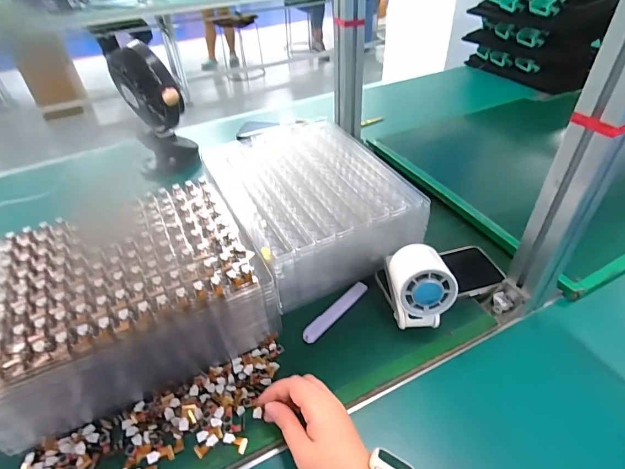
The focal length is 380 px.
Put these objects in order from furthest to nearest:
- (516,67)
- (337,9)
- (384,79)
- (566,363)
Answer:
(384,79) > (516,67) > (337,9) > (566,363)

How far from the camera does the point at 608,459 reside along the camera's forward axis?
0.415m

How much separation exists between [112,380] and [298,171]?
1.166ft

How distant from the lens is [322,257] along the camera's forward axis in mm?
474

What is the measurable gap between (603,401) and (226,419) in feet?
1.355

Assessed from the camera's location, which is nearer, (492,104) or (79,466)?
(79,466)

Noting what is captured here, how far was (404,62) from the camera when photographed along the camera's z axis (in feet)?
7.298

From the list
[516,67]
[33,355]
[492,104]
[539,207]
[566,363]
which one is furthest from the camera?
[492,104]

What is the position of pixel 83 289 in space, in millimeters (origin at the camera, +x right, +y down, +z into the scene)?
(-232, 56, 385)

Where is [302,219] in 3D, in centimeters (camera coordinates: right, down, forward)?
(-1.3, -2.0, 49.4)

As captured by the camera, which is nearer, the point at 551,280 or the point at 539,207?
the point at 539,207

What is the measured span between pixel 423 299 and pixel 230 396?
226mm

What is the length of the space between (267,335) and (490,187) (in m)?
1.248

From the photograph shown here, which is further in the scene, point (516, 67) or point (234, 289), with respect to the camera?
point (516, 67)

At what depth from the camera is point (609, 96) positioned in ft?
1.036

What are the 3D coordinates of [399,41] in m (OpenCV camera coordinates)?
(0.500, -1.118, 2.205)

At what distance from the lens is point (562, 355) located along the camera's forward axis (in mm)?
459

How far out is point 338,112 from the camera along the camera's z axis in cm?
73.8

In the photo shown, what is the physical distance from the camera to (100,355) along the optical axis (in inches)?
16.29

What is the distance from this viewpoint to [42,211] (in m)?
1.951

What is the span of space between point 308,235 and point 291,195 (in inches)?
3.38

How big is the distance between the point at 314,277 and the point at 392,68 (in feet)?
7.145

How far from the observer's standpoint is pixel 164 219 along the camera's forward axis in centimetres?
46.5
